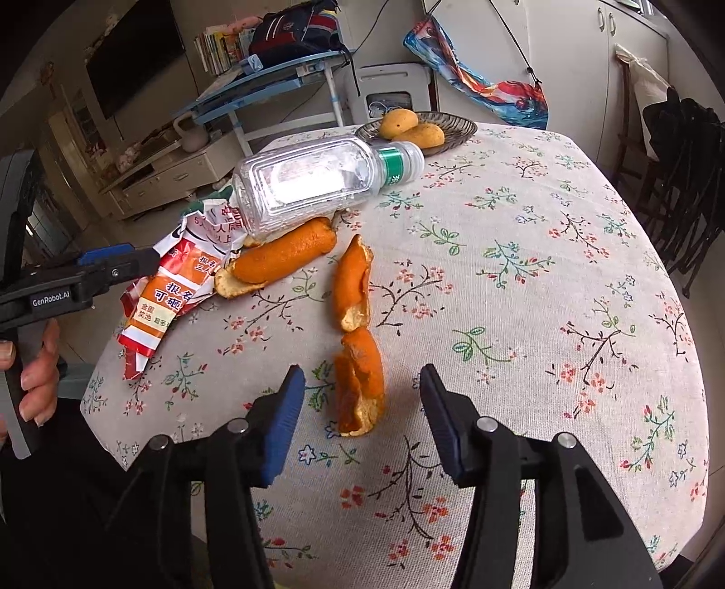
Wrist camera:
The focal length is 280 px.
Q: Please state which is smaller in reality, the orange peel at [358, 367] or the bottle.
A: the orange peel
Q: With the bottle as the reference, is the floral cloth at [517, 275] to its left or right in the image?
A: right
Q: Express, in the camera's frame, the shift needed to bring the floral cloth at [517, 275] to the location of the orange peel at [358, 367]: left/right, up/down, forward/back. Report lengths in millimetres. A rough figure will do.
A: 99 millimetres to the left, 46 millimetres down, 33 millimetres back
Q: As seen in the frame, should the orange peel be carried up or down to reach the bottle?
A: up
